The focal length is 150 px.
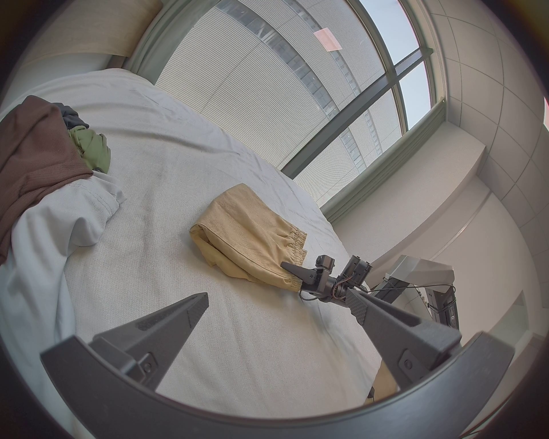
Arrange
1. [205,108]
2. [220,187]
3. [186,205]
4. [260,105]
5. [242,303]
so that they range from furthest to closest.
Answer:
[260,105], [205,108], [220,187], [186,205], [242,303]

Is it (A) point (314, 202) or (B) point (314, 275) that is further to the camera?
(A) point (314, 202)

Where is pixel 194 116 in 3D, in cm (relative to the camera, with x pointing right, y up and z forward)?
(-44.2, 58.2, 66.6)

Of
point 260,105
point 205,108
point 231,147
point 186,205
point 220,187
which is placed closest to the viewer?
point 186,205

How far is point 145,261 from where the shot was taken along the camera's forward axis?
15.4 cm

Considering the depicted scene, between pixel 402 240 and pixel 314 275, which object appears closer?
pixel 314 275

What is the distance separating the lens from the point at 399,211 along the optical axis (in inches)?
60.88

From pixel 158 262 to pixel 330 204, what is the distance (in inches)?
76.36

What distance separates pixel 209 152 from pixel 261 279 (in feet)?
1.576

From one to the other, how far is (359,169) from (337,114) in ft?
2.484

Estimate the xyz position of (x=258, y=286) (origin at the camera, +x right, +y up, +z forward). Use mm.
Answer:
(-29, -130, 274)

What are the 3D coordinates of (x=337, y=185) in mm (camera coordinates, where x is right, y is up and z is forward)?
(802, 438, 1740)

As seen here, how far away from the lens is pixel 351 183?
68.22 inches

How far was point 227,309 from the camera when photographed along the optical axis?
7.81 inches

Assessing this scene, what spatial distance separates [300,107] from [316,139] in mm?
344

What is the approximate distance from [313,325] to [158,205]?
0.412 metres

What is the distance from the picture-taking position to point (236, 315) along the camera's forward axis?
0.201 metres

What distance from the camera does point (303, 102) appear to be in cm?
105.5

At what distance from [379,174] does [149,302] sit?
2.277m

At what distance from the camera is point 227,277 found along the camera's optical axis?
9.35 inches

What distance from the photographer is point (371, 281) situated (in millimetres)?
2110

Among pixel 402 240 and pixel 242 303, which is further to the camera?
pixel 402 240

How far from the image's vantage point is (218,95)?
2.700 ft
